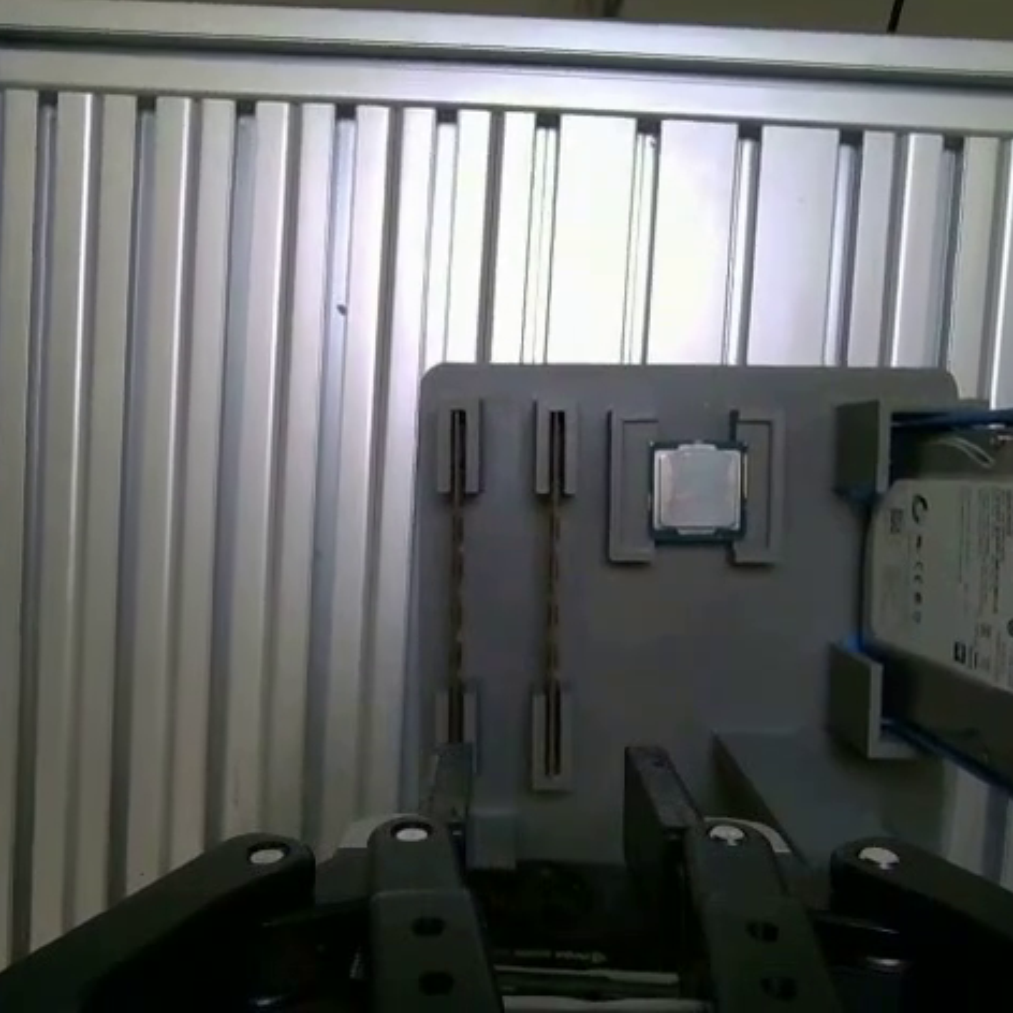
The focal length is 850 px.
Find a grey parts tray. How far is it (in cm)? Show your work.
Pixel: (681, 647)
Opposite edges: (418, 614), (855, 617)
Size in pixels = √((855 − 418)² + (617 − 614)²) = 437 px
Physical size ≈ 17.0 cm
Depth = focal length × physical size ÷ size in pixels = 850 × 17.0 ÷ 437 = 33.1 cm
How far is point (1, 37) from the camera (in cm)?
33.4
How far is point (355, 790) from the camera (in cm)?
34.3
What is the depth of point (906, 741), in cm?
29.1
